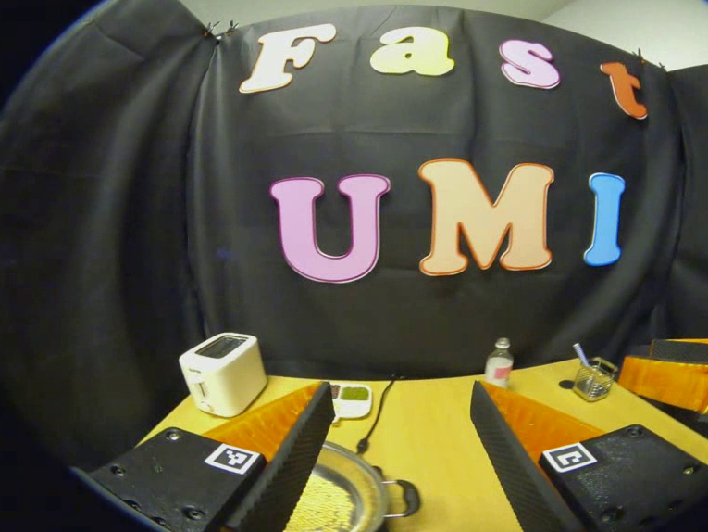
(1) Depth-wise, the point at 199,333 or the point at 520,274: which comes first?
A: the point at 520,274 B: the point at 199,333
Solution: A
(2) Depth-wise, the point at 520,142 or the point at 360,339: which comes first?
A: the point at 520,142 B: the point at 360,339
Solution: A
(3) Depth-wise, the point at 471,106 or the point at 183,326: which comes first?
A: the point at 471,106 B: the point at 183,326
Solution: A
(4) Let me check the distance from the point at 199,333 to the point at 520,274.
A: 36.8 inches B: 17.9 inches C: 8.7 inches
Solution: A
